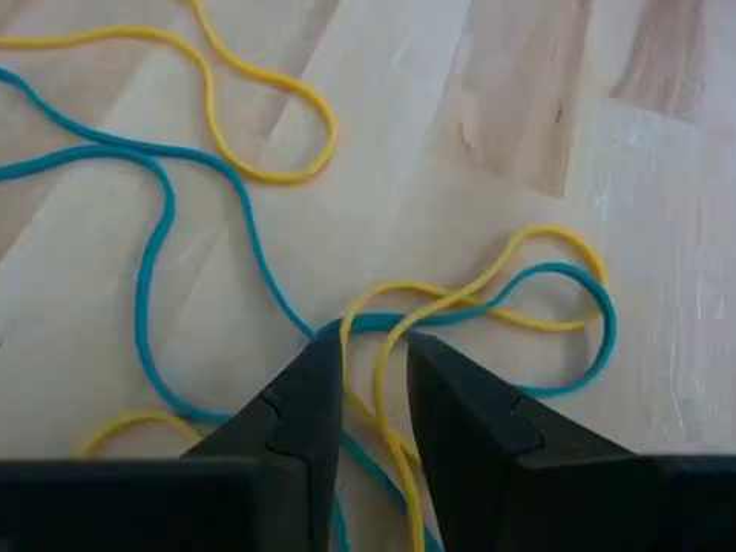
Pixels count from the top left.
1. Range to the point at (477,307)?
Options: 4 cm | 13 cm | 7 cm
13 cm
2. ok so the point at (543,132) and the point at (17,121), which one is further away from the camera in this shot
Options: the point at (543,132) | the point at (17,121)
the point at (543,132)
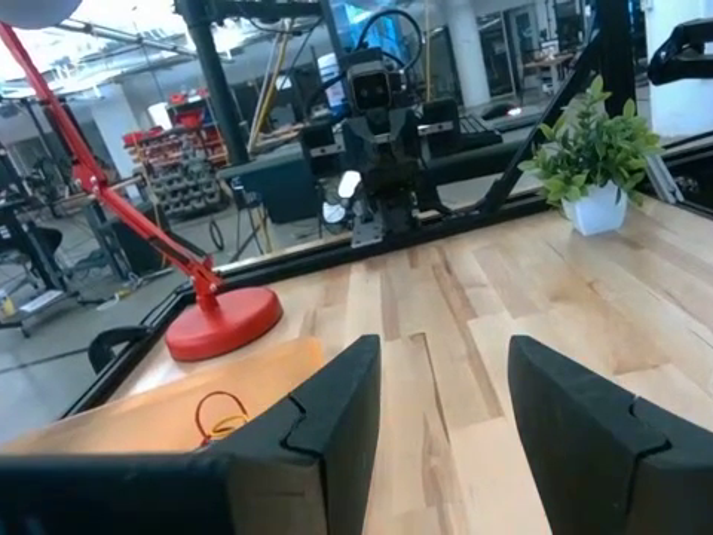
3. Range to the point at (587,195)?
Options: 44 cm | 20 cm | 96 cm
44 cm
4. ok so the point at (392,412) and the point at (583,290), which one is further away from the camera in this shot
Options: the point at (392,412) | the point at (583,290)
the point at (583,290)
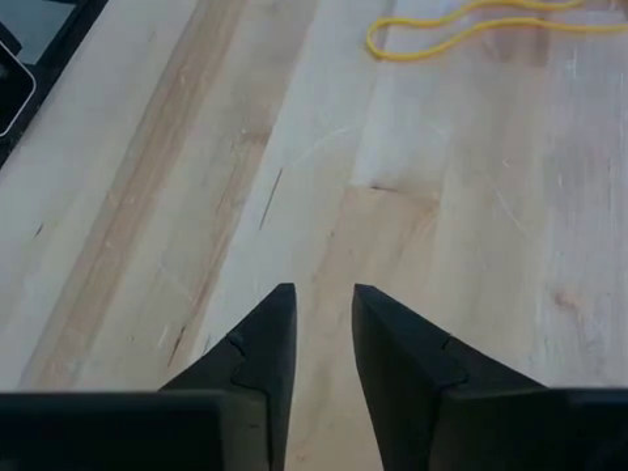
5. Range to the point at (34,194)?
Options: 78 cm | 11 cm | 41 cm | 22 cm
22 cm
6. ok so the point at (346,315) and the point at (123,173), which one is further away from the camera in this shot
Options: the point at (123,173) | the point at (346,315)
the point at (123,173)
